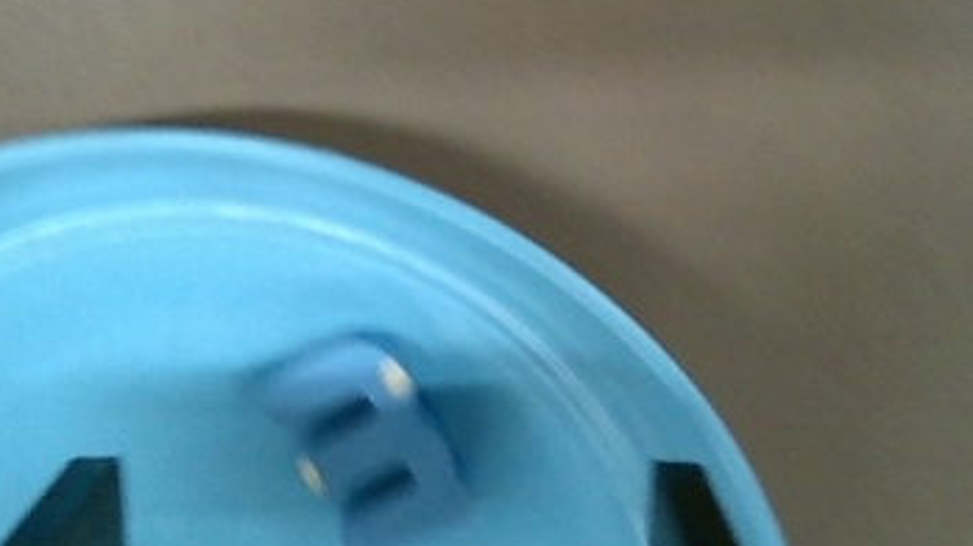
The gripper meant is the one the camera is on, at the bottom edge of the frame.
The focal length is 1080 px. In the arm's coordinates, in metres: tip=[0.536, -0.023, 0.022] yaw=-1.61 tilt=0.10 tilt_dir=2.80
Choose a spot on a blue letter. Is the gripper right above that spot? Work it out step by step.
Blue letter: pixel (361, 447)
Going straight down, the gripper lands at: (392, 486)
Gap right in the image ≈ -0.005 m
Gap up in the image ≈ 0.007 m
Image right, in the arm's axes = (cos(yaw), sin(yaw)) = (cos(-1.61), sin(-1.61)) = (-0.039, -0.999)
Image up, in the arm's axes = (-sin(yaw), cos(yaw)) = (0.999, -0.039)
Move = gap right × image right + gap up × image up = -0.005 × (-0.039, -0.999) + 0.007 × (0.999, -0.039) = (0.007, 0.005) m
Goal = tip + move = (0.536, -0.023) + (0.007, 0.005) = (0.543, -0.018) m
Distance to move = √(0.007² + 0.005²) = 0.009 m
Lined up (within 0.02 m)? 0.009 < 0.02, so yes
